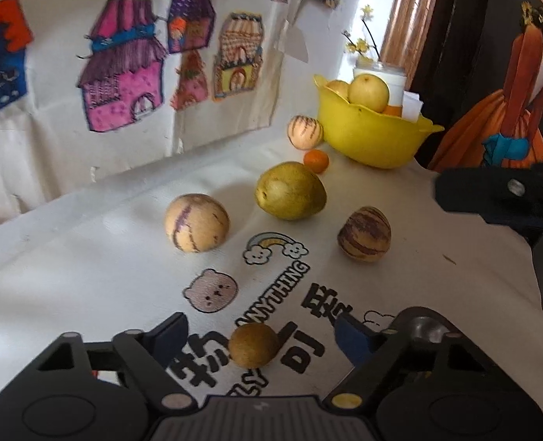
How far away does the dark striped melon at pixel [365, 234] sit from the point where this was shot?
Somewhere near 22.9 centimeters.
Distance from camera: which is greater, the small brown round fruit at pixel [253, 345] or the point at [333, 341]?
the point at [333, 341]
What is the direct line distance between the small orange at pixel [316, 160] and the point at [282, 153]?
Estimated: 5.6 centimeters.
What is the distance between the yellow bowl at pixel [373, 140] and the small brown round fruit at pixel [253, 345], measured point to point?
My estimate is 33.0 centimeters.
